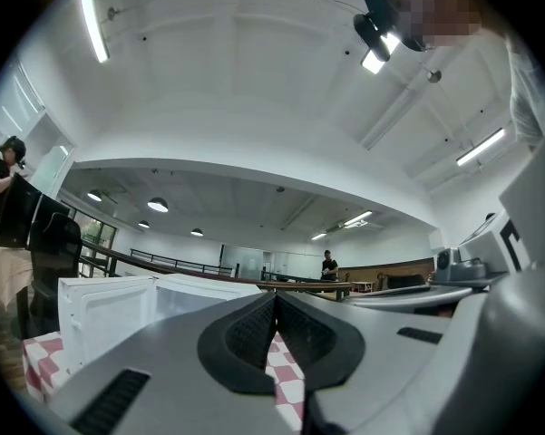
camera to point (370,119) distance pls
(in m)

1.851 m, roughly.

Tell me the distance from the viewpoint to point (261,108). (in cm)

Roughly 195.5 cm.

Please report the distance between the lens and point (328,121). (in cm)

212.0 cm from the camera.

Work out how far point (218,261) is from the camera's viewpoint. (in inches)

That's 208.7 in.

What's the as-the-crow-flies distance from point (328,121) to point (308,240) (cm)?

It comes to 510.2 cm.

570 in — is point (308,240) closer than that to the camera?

yes

